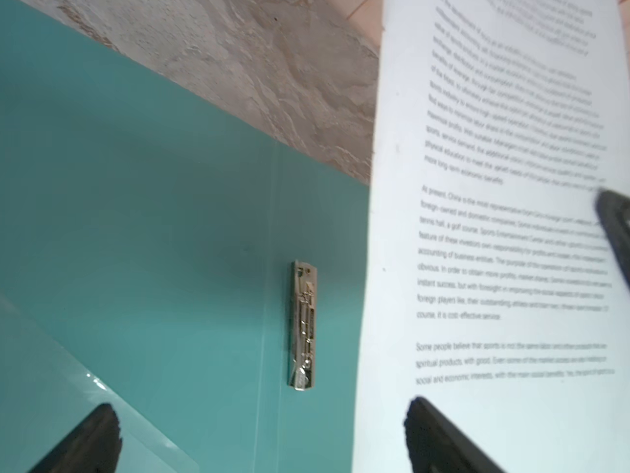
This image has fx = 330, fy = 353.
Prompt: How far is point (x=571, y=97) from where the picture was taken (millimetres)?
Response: About 213 millimetres.

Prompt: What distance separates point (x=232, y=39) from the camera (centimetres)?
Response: Somewhere near 29.3 centimetres.

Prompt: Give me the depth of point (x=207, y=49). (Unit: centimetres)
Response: The camera is 27.0 centimetres from point (x=207, y=49).

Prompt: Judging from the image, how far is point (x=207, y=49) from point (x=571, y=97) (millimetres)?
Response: Roughly 256 millimetres in a straight line.

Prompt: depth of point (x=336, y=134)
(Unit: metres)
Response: Maybe 0.382 metres.

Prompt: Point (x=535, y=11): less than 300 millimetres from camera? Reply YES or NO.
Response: YES

